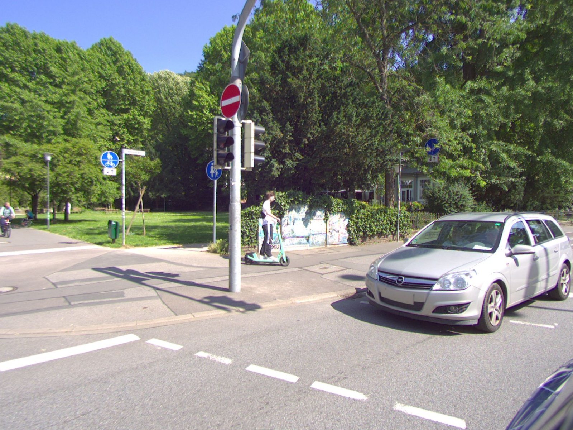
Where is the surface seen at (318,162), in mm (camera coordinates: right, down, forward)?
(1076, -1710, 12136)

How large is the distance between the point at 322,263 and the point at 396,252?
3.73 m

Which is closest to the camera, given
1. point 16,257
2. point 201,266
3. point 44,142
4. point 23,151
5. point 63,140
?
point 201,266

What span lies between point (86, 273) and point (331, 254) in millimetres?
6504

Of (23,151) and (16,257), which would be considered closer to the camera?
(16,257)

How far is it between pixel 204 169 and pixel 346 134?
455 cm

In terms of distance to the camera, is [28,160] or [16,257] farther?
[28,160]

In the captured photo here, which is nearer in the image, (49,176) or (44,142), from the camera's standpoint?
(49,176)

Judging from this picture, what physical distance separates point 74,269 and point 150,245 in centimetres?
450

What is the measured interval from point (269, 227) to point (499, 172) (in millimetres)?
16656

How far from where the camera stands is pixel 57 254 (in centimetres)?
1066

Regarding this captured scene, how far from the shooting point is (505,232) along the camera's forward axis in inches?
211

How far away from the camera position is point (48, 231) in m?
19.2

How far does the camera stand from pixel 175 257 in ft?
33.0

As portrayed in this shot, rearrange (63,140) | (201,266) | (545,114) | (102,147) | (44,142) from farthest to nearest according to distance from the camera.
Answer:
(102,147) → (63,140) → (44,142) → (545,114) → (201,266)

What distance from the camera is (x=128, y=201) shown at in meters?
66.9

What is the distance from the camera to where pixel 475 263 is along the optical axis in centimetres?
472

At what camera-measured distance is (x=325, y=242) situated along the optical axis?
41.1 feet

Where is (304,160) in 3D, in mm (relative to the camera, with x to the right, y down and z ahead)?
(597, -1725, 11711)

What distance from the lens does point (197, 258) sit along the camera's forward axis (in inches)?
385

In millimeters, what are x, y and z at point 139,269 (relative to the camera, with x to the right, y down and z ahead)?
(-3494, 1255, 8286)

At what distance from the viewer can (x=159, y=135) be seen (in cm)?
7169

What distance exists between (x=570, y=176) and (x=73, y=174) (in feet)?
96.0
